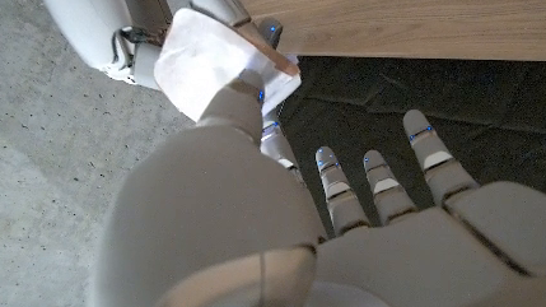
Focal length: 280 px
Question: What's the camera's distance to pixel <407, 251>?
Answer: Maybe 5.9 centimetres.

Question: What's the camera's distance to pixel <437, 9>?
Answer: Maybe 37.9 centimetres.

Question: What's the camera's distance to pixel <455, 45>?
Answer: Maybe 42.4 centimetres.

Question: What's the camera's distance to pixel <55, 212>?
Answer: Maybe 82.3 centimetres.

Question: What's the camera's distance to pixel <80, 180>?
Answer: Maybe 83.0 centimetres.

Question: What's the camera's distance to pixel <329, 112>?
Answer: Maybe 76.5 centimetres.

